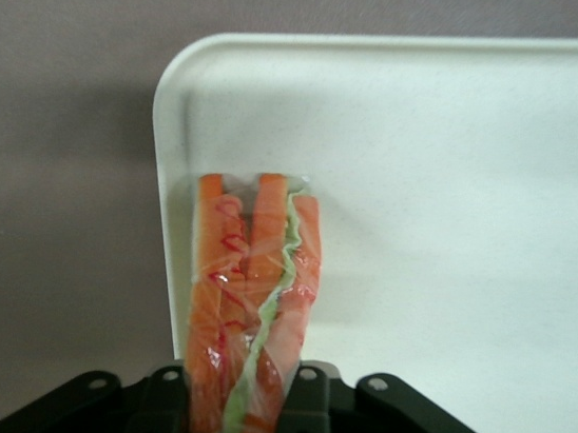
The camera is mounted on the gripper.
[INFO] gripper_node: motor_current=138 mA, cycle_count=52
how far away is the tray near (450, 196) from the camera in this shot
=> 18.8 cm
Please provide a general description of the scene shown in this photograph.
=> A pale cream tray with rounded corners rests on a plain grey-brown surface. On the tray lies an orange, sandwich-like item with red and light green details, wrapped in clear plastic. The black fingers of a gripper are visible along the bottom edge of the view.
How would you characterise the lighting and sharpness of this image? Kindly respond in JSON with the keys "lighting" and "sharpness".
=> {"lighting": "fairly even and subdued, with soft shadows", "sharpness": "slightly soft"}
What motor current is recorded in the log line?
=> 138 mA
